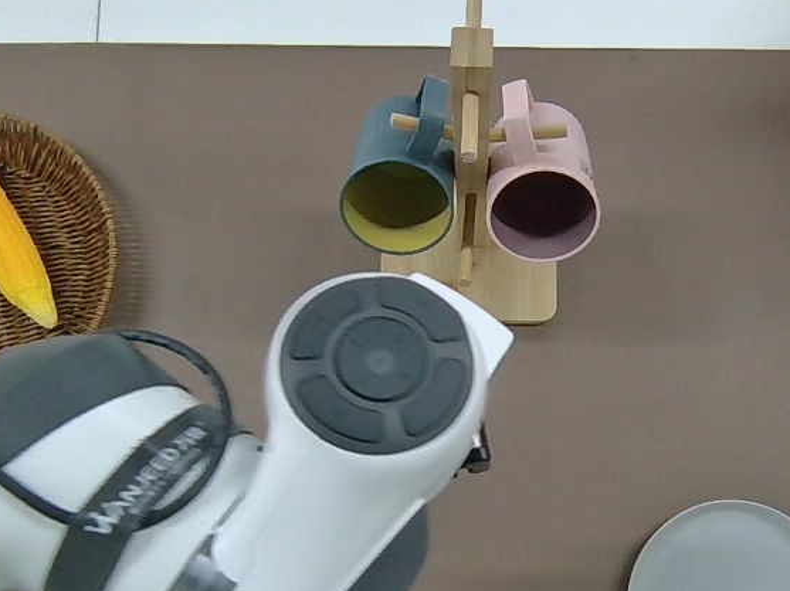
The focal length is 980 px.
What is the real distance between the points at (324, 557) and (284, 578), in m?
0.015
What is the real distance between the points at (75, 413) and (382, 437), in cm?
11.4
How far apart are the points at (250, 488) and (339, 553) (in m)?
0.039
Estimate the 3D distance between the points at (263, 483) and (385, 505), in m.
0.043
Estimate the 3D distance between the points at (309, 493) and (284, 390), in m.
0.037
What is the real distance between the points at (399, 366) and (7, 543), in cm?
15.4
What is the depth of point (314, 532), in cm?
34.2
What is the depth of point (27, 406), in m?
0.348
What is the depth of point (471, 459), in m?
0.599
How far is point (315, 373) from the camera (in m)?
0.332
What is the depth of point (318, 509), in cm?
33.9
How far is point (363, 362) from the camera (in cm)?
33.7
